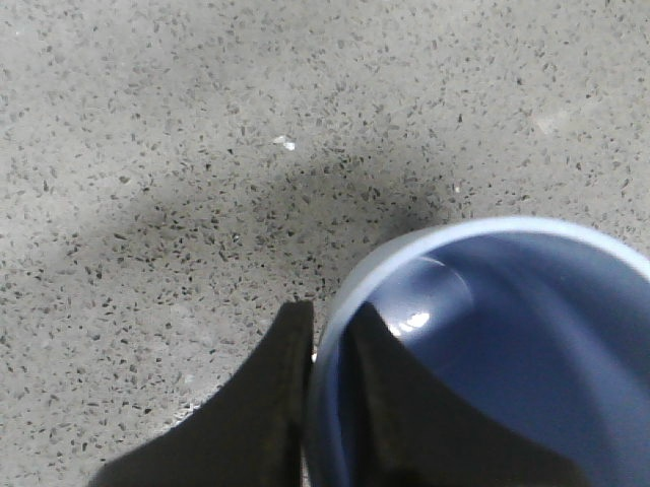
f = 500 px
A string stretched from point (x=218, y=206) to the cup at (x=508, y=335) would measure 11.4 centimeters.
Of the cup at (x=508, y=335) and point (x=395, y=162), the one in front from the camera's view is the cup at (x=508, y=335).
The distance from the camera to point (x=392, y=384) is 8.1 centimeters.
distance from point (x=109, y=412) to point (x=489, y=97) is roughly 19.1 centimeters
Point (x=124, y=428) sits 18.7 centimeters from the camera.
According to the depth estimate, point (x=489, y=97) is 20.4 centimeters from the camera.
